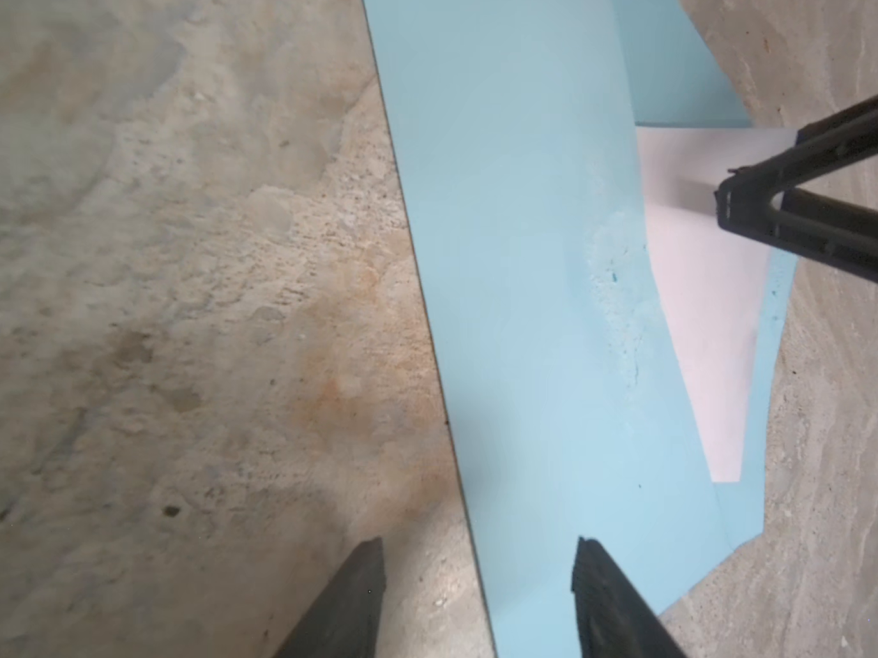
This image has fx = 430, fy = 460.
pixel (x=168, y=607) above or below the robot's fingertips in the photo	below
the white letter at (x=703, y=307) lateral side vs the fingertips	right
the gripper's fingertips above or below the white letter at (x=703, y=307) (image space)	below
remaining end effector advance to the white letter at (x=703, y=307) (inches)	4
